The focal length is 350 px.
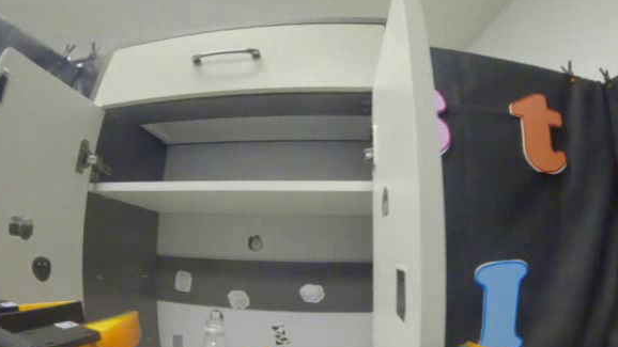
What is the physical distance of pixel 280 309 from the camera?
0.726 metres

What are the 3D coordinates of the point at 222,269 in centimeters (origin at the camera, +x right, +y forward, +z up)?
(-20.5, 74.8, -24.6)

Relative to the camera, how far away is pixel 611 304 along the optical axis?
663 mm

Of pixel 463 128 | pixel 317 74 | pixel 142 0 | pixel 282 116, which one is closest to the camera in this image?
pixel 317 74

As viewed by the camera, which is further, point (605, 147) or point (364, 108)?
point (605, 147)

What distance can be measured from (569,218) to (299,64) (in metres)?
0.862

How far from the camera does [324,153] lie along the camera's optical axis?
0.783 m

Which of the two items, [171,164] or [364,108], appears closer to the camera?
[364,108]

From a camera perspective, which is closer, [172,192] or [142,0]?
[172,192]

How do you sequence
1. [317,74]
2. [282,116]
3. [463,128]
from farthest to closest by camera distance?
[463,128] > [282,116] > [317,74]

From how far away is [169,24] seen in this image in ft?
6.631

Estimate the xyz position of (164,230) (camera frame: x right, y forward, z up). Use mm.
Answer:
(-352, 762, -143)

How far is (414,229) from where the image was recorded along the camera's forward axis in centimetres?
20.7

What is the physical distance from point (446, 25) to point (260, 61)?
2063mm

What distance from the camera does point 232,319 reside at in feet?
2.360

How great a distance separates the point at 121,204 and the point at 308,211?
0.393 meters

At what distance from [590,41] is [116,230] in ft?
5.767

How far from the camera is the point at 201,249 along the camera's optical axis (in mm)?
757

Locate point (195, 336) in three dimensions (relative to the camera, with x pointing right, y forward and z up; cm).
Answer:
(-28.9, 70.3, -42.9)

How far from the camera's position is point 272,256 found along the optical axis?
756 mm

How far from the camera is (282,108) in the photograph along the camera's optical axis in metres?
0.562

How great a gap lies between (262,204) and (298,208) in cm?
7.4

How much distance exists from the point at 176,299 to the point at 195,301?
4.7 centimetres
